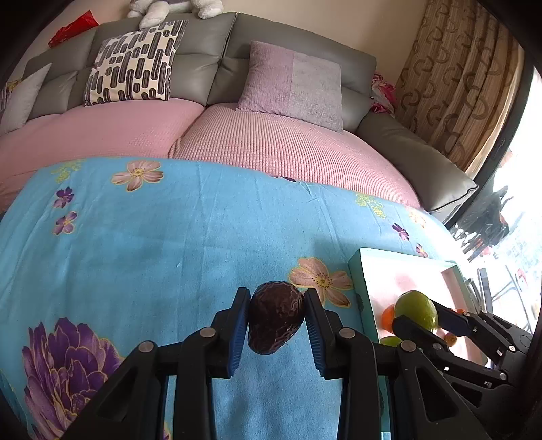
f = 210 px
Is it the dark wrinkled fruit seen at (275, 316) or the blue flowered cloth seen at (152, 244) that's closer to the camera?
The dark wrinkled fruit

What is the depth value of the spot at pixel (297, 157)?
440 millimeters

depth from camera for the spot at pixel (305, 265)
249 millimeters

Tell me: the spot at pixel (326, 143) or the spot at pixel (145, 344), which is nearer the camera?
The spot at pixel (145, 344)

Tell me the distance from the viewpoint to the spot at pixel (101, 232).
184 millimeters

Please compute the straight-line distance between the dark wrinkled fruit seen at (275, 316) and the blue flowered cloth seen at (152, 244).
172 millimeters

